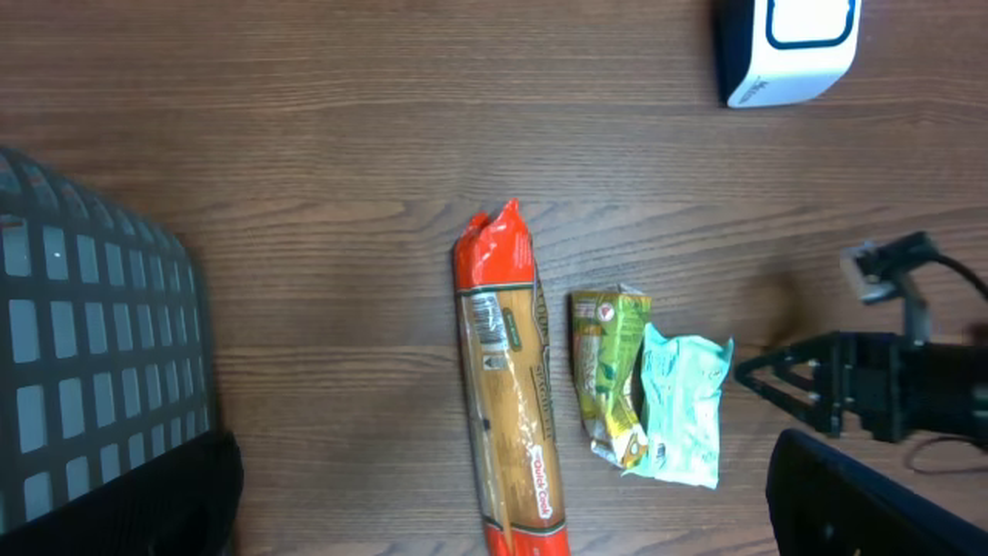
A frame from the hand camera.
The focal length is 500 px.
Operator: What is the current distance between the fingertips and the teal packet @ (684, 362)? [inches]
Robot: Distance is 13.8 inches.
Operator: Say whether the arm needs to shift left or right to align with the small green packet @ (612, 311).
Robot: The small green packet @ (612, 311)? right.
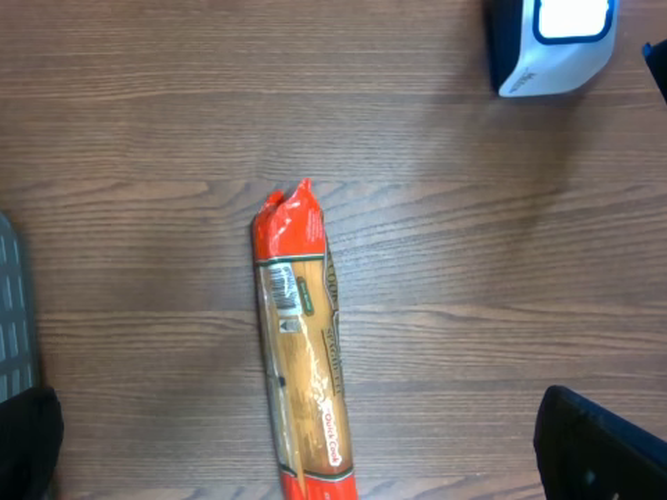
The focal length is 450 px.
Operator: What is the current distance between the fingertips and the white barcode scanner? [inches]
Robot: Distance is 17.3 inches.
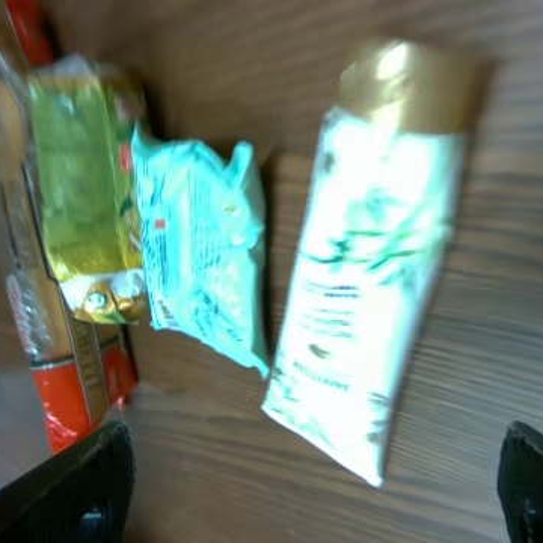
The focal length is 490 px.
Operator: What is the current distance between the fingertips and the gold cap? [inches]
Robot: Distance is 4.7 inches.
